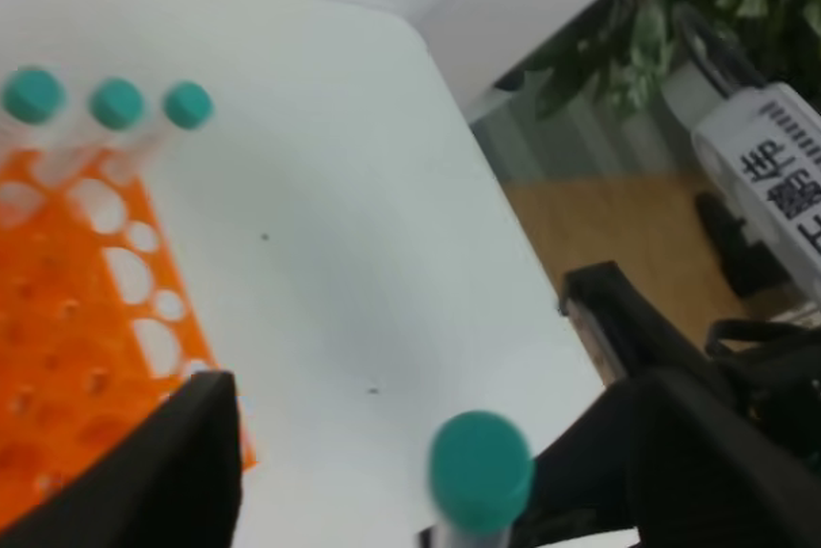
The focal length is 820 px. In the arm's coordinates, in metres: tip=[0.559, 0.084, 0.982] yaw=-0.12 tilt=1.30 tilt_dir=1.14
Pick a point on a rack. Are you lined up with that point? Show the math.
Rack: pixel (68, 330)
Spot straight below the gripper: below the picture
Gap right in the picture ≈ 0.031 m
Gap up in the picture ≈ 0.159 m
Picture right, in the arm's axes = (cos(yaw), sin(yaw)) = (cos(-0.12), sin(-0.12)) = (0.993, -0.120)
Picture up, in the arm's axes = (-sin(yaw), cos(yaw)) = (0.120, 0.993)
Move = gap right × picture right + gap up × picture up = 0.031 × (0.993, -0.120) + 0.159 × (0.120, 0.993) = (0.050, 0.154) m
New position = tip + move = (0.559, 0.084) + (0.050, 0.154) = (0.609, 0.238) m
Length of the move = √(0.050² + 0.154²) = 0.162 m
Lined up (within 0.02 m)? 0.162 ≥ 0.02, so no
